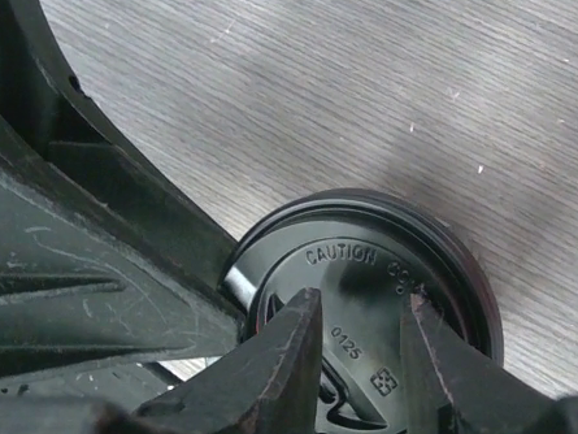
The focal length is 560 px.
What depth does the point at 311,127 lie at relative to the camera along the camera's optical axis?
26.2 cm

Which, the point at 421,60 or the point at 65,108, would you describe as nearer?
the point at 65,108

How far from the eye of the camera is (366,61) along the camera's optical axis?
0.811 feet

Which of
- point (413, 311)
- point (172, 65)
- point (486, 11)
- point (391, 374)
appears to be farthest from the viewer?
point (172, 65)

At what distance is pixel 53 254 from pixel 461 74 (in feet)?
0.548

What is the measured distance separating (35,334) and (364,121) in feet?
0.509

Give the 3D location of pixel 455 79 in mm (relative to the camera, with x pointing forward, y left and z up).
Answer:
(230, -70, 58)

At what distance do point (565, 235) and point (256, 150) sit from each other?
0.147 m

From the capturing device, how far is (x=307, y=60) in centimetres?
26.0

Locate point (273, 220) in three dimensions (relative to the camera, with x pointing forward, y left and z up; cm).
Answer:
(16.0, 0.4, -0.1)

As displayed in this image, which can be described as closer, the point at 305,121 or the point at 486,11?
the point at 486,11

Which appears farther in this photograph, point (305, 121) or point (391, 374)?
point (305, 121)

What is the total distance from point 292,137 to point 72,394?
20.4 cm

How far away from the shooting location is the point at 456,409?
7.1cm

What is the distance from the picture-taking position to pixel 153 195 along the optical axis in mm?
183

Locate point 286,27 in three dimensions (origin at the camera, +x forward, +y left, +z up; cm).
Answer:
(26.3, 0.0, 8.6)

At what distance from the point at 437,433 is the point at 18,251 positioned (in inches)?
4.55

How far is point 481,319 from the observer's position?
145 millimetres

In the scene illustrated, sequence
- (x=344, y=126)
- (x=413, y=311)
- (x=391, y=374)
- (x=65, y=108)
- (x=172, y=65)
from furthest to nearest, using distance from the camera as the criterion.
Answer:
(x=172, y=65), (x=344, y=126), (x=65, y=108), (x=391, y=374), (x=413, y=311)

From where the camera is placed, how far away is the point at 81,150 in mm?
177

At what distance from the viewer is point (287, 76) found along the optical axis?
265 millimetres

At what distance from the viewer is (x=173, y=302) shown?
157mm

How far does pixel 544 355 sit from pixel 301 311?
14.5 centimetres
